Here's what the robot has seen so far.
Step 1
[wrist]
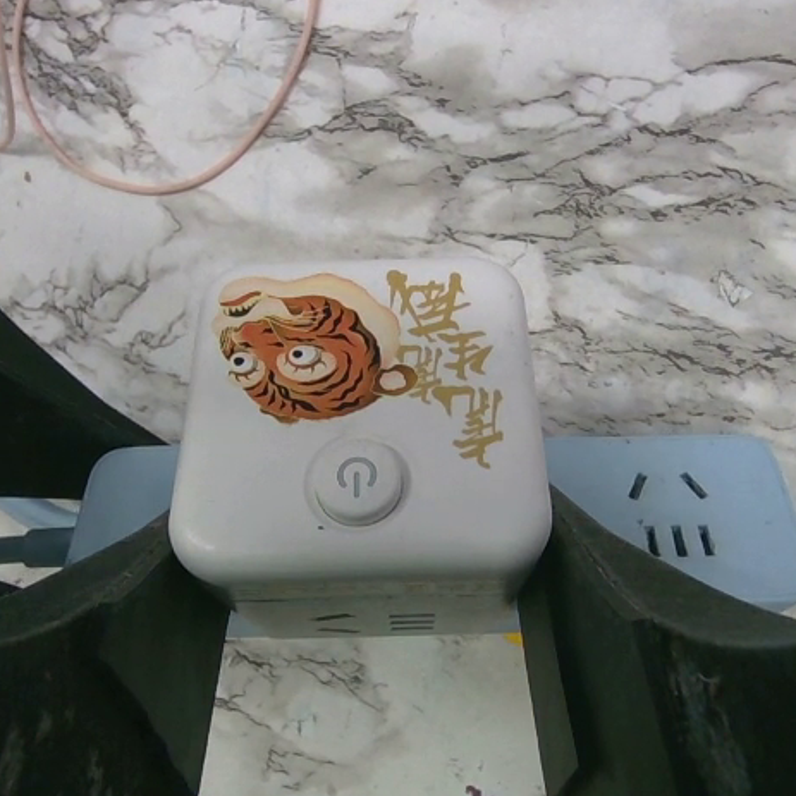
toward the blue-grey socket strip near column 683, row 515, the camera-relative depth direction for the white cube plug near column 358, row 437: farther
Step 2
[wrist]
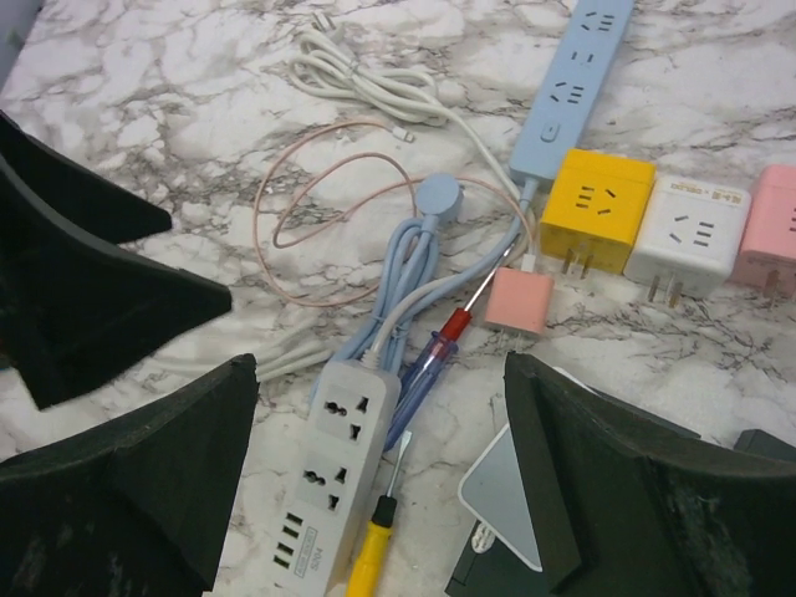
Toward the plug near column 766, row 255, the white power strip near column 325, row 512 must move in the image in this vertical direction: up.
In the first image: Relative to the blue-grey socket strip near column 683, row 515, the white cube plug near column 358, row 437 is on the left in the image.
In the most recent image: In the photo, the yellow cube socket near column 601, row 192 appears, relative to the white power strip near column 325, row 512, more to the right.
